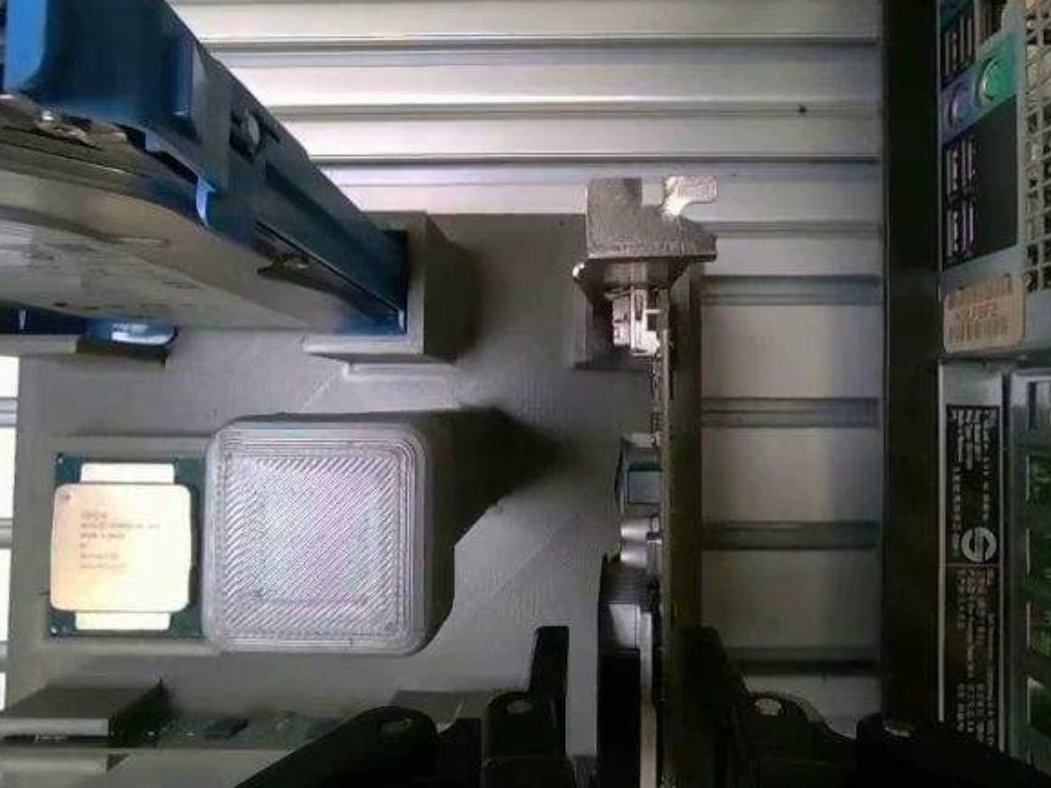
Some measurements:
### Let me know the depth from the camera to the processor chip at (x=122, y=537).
21.1cm.

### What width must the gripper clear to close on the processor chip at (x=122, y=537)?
4.2cm.

